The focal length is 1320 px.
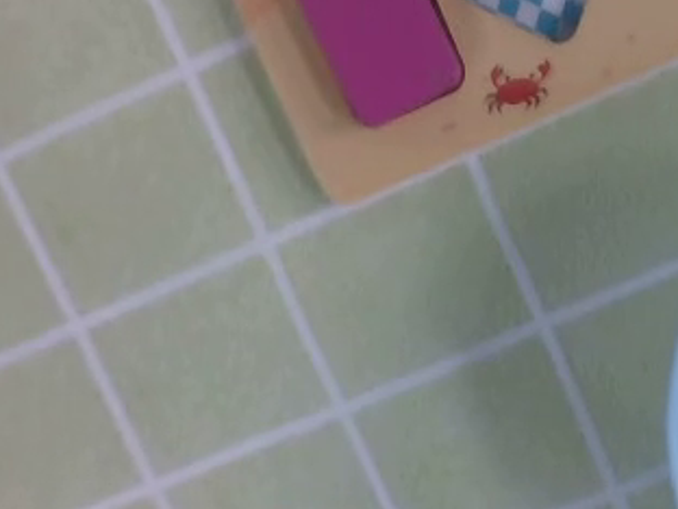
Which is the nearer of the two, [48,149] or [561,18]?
[561,18]

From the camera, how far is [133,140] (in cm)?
29.2

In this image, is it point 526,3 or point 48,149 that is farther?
point 48,149

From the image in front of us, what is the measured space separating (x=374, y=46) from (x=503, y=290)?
56 mm

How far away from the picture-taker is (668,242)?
0.269 meters

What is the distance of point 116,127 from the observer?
0.293m

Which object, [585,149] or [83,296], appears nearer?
[585,149]

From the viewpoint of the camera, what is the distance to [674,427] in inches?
8.87

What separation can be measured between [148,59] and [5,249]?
53mm

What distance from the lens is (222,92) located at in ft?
0.942

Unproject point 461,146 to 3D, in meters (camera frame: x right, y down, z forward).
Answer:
(0.025, -0.022, 0.274)

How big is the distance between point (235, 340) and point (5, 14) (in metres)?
0.084

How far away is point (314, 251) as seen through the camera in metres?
0.286

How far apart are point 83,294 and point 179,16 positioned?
6.4 cm

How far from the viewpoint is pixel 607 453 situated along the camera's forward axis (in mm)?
276

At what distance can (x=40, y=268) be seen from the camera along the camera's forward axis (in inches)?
11.80

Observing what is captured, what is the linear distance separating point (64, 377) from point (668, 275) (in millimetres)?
135

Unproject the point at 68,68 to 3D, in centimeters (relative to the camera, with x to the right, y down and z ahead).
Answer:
(-5.7, -3.9, 29.4)

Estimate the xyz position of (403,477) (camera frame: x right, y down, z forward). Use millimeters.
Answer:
(14, 49, 286)

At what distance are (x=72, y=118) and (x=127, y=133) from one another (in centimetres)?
1.2

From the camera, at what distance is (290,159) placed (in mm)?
285
